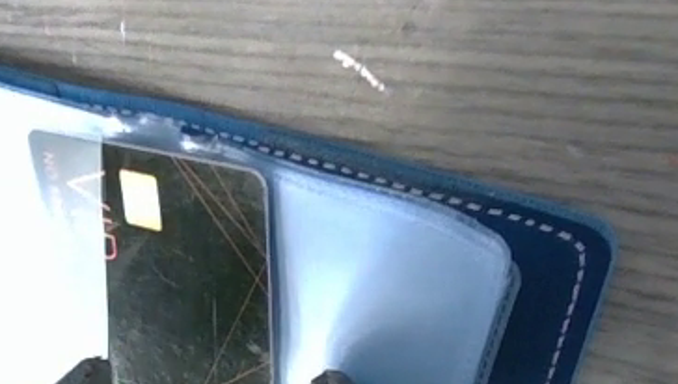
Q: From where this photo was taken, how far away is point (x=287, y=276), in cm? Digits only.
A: 14
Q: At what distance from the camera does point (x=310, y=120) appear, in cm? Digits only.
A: 14
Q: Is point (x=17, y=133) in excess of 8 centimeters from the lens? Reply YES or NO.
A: YES.
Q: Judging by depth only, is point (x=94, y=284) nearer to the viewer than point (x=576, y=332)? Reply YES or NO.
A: NO.
